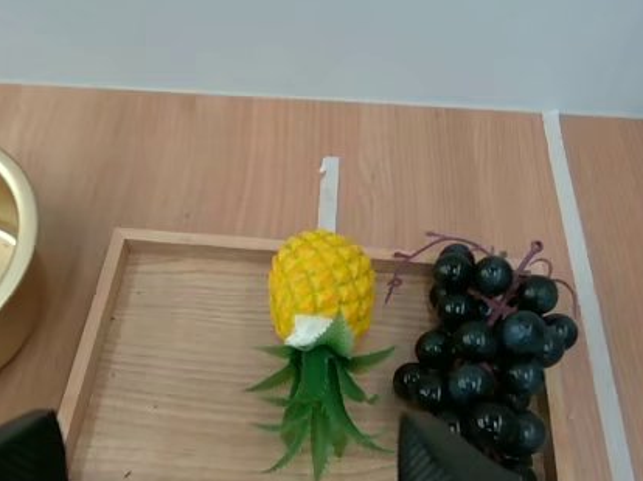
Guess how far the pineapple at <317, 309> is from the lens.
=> 29.6 cm.
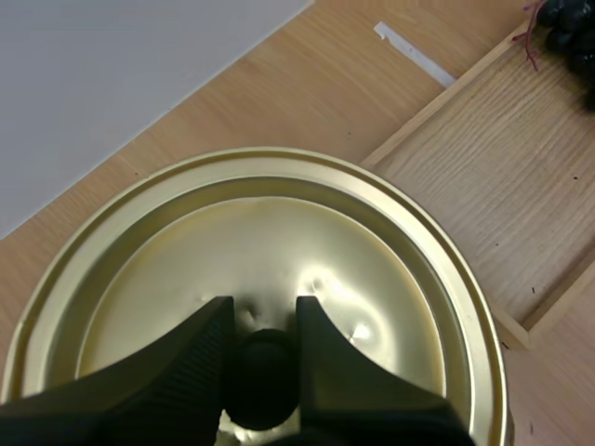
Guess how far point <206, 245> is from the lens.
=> 14.7 cm.
